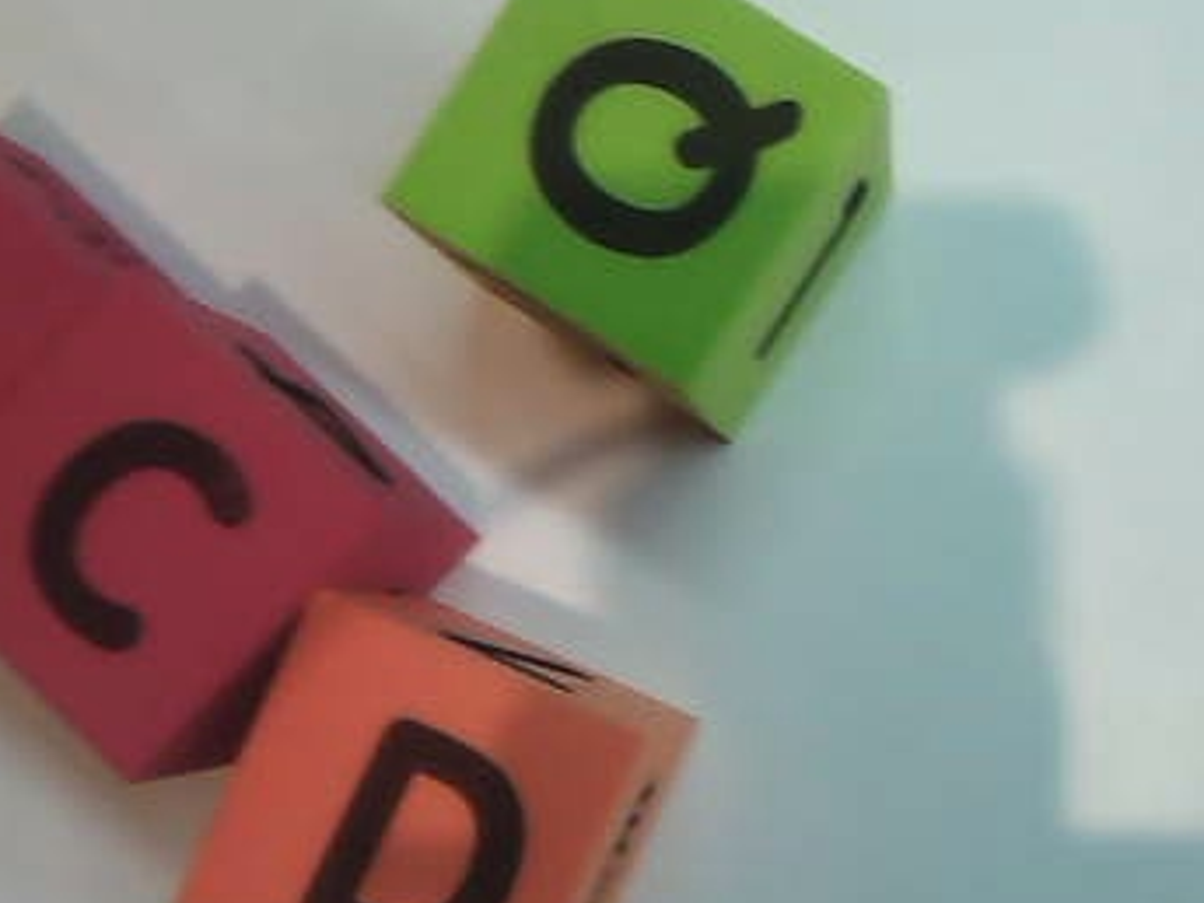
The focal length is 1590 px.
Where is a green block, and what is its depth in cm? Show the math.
Pixel: (652, 162)
Edge pixels: (556, 319), (758, 8)
Apparent span = √((758 − 556)² + (319 − 8)²) = 371 px
Physical span ≈ 5.0 cm
Depth = focal length × physical span / apparent span = 1590 × 5.0 / 371 = 21.4 cm
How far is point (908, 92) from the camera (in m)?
0.265
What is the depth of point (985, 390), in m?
0.261
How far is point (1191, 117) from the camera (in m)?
0.261
